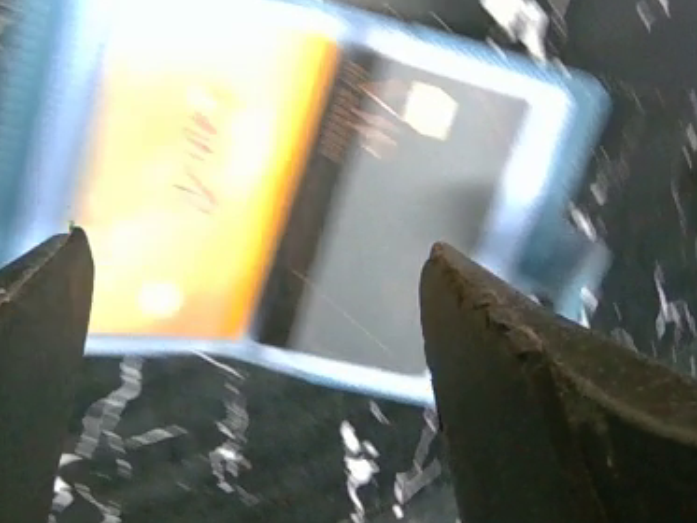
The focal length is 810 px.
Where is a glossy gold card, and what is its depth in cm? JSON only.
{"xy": [213, 90], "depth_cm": 19.5}
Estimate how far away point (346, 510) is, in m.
0.283
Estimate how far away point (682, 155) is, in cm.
29.0
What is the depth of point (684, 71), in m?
0.275
